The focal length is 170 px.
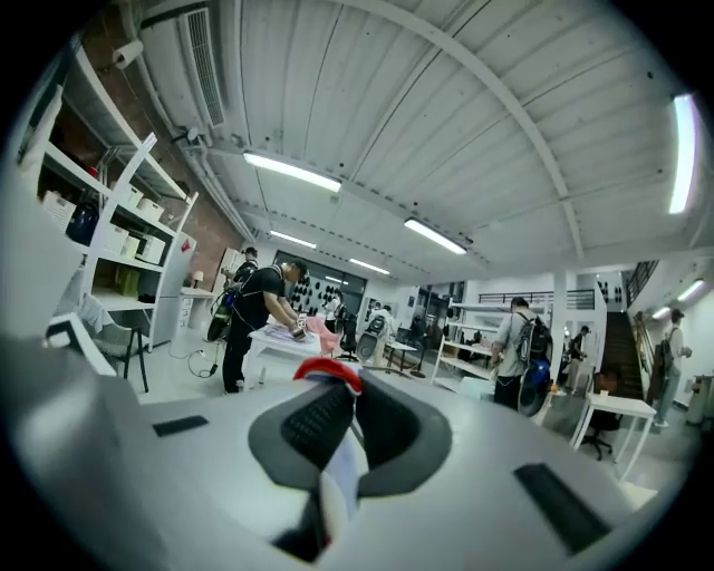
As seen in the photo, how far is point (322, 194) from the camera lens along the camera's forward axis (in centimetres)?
256.1

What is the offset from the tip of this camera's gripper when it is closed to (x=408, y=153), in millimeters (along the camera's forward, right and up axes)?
(1370, 522, 1487)

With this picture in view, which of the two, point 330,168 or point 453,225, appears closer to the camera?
point 330,168

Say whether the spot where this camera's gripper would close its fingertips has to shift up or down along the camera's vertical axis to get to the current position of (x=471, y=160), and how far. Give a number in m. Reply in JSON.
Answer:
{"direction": "up", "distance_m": 1.359}

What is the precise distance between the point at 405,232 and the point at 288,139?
8.135ft

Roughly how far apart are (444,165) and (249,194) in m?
3.559

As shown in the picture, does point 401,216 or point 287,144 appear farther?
point 401,216

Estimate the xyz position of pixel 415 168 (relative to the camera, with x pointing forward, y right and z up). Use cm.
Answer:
(166.0, 63.6, 137.6)

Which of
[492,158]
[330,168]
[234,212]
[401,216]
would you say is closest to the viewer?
[492,158]

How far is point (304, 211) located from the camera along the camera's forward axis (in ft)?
10.614

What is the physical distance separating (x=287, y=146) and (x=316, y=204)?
128.9 cm

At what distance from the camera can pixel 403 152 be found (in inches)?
58.41

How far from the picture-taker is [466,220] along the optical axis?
7.300 ft

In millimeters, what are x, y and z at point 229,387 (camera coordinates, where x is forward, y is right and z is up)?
(1277, -1312, -1001)

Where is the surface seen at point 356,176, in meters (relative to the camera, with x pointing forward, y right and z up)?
(2.024, -0.056, 1.495)

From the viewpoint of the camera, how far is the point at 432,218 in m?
2.471

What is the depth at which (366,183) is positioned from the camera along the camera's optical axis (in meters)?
2.115

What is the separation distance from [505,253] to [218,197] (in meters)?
5.655

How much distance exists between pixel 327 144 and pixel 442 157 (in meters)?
1.282

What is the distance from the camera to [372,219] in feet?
9.795

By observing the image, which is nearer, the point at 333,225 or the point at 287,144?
the point at 287,144

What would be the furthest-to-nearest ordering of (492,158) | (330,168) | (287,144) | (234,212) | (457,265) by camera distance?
(457,265) > (234,212) > (330,168) > (287,144) > (492,158)

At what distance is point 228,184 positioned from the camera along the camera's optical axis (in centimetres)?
255.1

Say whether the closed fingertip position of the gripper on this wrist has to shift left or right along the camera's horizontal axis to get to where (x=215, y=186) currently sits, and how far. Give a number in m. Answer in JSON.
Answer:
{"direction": "left", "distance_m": 2.464}

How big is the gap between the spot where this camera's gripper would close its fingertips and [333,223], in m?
3.762

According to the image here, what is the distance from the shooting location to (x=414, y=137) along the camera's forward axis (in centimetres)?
127.8

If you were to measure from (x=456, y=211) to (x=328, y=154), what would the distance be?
1.907m
